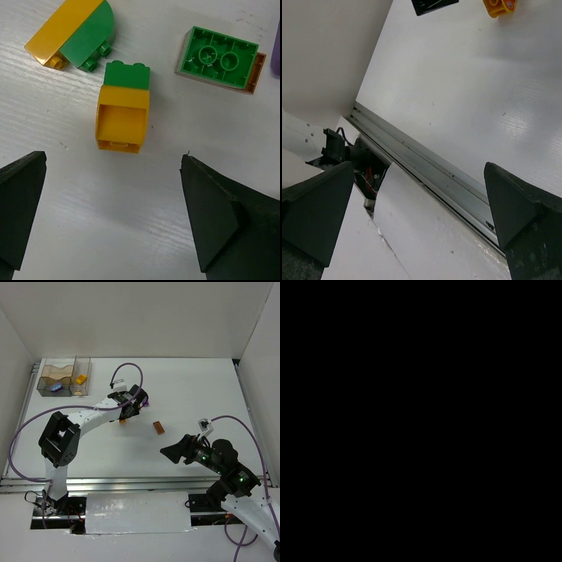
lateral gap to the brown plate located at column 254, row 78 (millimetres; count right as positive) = +108
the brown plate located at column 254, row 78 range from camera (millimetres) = 204
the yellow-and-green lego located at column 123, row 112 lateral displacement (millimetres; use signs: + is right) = +6
